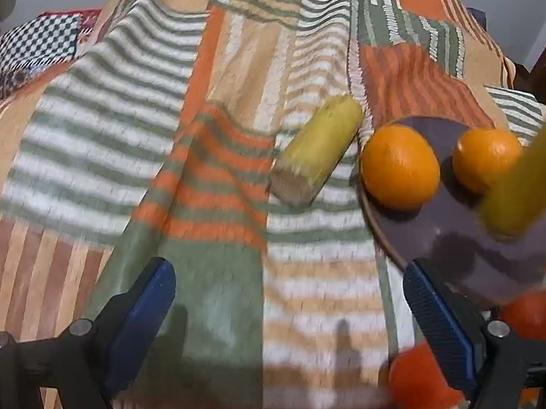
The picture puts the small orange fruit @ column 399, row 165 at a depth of 0.206 meters.
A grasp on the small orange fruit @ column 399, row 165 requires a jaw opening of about 0.059 meters.
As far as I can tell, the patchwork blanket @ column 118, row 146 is 0.222 meters from the camera.
